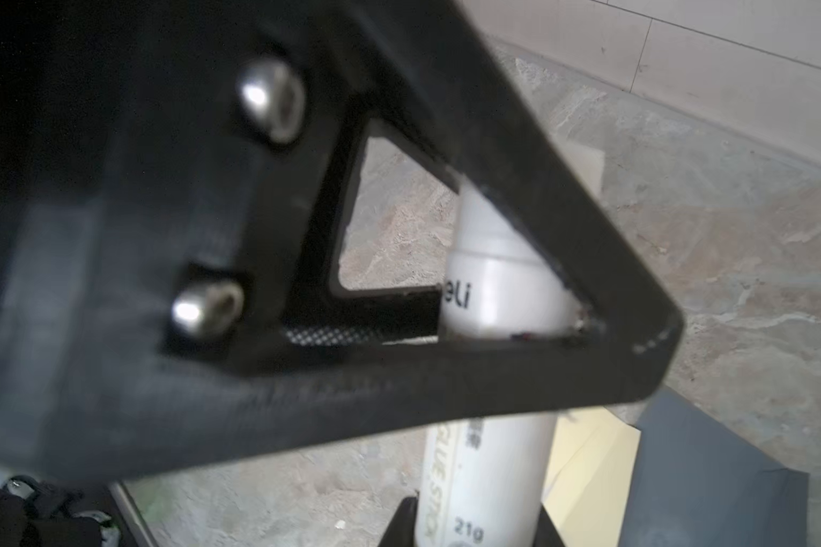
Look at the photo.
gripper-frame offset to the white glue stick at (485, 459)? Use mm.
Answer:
Move 5 mm right, 37 mm up and 16 mm back.
